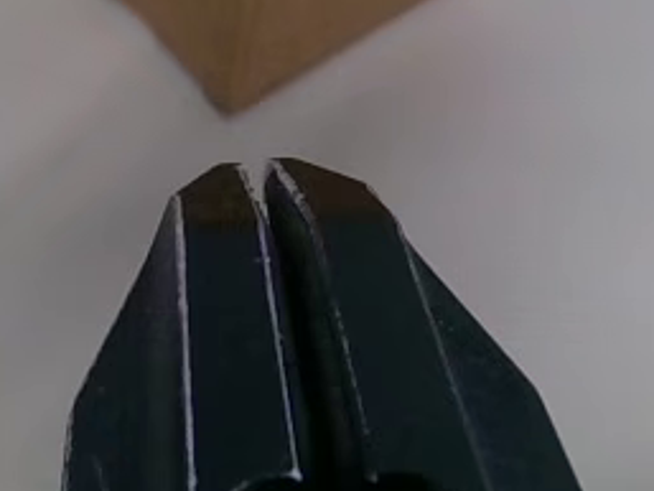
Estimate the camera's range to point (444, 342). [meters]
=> 0.070 m.
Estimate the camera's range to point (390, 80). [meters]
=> 0.188 m.
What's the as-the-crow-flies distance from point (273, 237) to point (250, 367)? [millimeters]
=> 15 mm.
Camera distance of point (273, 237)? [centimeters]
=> 7.9 cm.
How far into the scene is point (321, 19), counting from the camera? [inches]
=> 6.9 in.
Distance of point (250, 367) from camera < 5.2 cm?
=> No.
